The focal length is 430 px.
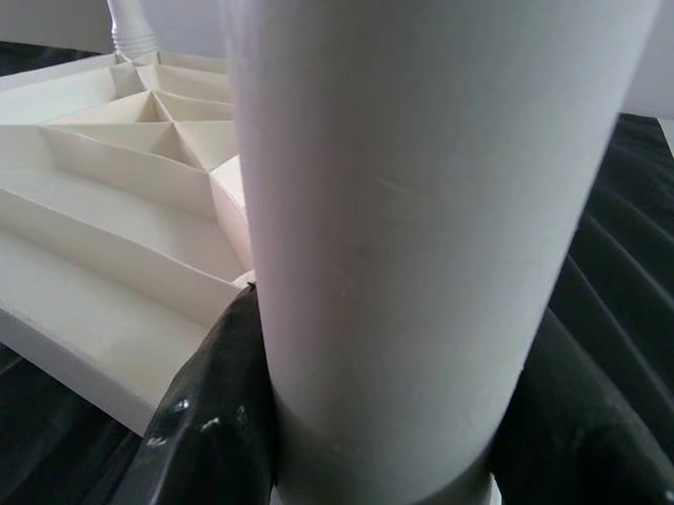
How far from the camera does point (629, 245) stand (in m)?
0.228

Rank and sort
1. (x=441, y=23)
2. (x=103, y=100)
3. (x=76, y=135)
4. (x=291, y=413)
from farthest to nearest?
(x=103, y=100)
(x=76, y=135)
(x=291, y=413)
(x=441, y=23)

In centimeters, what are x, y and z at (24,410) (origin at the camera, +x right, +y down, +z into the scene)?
(-11.7, 6.1, 16.0)

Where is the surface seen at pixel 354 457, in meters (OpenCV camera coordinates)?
(0.002, 0.028, 0.057)

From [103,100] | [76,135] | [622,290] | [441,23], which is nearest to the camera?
[441,23]

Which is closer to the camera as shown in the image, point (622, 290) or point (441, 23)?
point (441, 23)

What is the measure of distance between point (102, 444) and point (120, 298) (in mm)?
55

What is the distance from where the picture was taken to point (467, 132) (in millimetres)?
45

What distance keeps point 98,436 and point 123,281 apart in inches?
2.40

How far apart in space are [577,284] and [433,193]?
0.187 m

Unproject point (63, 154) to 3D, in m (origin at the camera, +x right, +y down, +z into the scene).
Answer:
(-0.189, -0.065, 0.294)

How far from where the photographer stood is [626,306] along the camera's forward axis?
194 mm

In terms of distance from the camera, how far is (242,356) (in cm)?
6.2

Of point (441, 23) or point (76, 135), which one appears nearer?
point (441, 23)

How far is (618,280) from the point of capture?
20.6 cm

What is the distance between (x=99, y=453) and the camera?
0.478 feet

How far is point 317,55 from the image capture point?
45 mm

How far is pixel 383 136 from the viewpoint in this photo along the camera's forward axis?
0.046m

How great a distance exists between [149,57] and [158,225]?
0.300 metres

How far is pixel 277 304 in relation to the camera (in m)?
0.055

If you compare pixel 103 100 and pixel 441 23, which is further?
pixel 103 100

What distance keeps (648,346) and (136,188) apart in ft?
0.929
